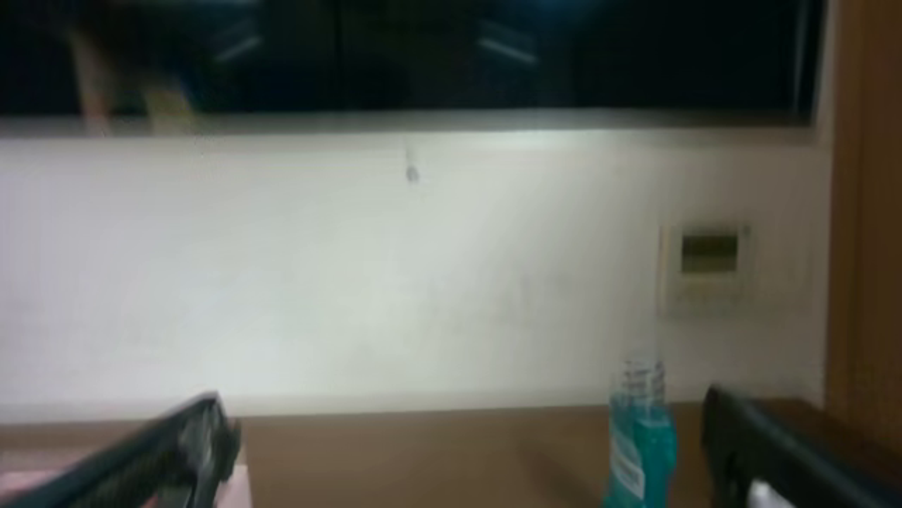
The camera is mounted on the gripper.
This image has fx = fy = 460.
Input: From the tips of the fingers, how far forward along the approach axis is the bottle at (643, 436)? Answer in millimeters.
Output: 191
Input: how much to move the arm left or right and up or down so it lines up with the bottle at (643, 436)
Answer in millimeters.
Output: right by 151 / down by 205
